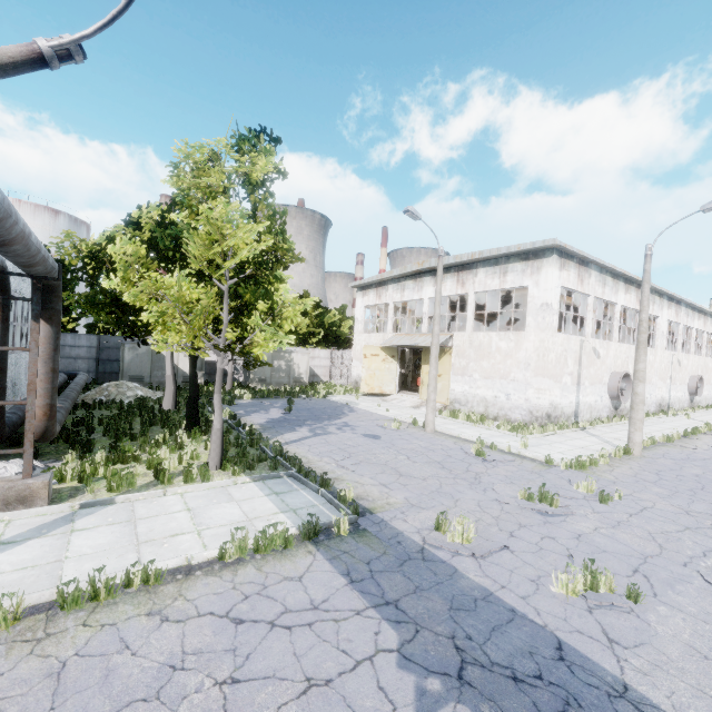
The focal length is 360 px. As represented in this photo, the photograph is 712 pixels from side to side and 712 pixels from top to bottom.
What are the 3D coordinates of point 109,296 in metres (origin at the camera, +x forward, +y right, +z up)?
(13.84, -9.58, 2.31)

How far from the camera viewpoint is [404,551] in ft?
21.8

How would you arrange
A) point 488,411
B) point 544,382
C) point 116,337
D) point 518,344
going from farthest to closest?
point 116,337 → point 488,411 → point 518,344 → point 544,382

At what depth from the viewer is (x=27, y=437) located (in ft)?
24.2

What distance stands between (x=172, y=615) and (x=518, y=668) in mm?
4421

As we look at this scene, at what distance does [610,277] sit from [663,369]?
1297cm

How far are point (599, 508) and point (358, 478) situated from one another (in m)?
6.31

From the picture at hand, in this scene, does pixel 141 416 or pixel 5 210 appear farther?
pixel 141 416

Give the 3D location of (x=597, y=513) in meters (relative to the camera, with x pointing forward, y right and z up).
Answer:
(8.91, 6.06, -3.94)

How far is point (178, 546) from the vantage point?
6.34m

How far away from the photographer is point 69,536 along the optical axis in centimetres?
643

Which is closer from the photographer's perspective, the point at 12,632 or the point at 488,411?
the point at 12,632

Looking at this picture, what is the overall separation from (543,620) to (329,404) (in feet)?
64.2

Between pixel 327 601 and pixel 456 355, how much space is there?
20.5 meters

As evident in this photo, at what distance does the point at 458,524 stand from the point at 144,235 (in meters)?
13.5

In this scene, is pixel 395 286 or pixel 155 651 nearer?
pixel 155 651

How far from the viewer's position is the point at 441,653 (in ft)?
14.4

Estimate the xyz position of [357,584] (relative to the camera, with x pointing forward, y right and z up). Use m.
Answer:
(5.61, 0.03, -3.60)

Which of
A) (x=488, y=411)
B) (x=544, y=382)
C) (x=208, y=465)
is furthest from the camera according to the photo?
(x=488, y=411)

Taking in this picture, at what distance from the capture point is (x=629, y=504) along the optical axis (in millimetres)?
9625

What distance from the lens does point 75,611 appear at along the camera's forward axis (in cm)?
471

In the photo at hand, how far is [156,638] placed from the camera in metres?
4.37

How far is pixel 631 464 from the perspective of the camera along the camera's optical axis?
13.7 meters
